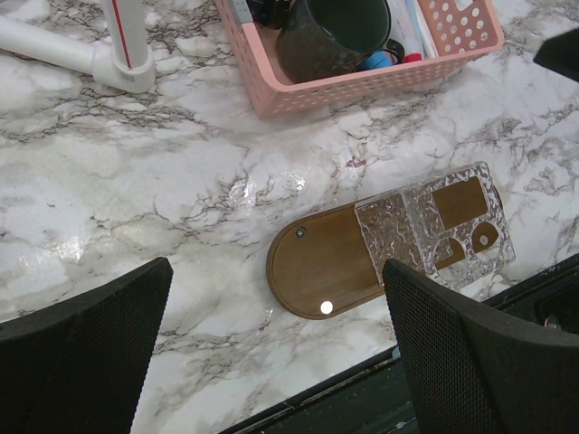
When you look at this picture and think about how far things are from the camera, which would you say is nearer, the spot at 478,211 or the spot at 354,205?
spot at 478,211

So is the spot at 380,386 further from the camera than 20 cm, would you say? Answer yes or no.
yes

The spot at 55,412 closer than 20 cm to the lens? Answer yes or no.
yes

Compute the depth of the spot at 482,391 in camera coordinates. Use centimeters. Leave out the unit.
7.3

how far away is the spot at 151,410 from the camera in this shot
Use centimeters. Leave out the unit.
30.7

How far is the spot at 264,146 from me, looking through this camera (centimeters)? Leave out the unit.
37.2

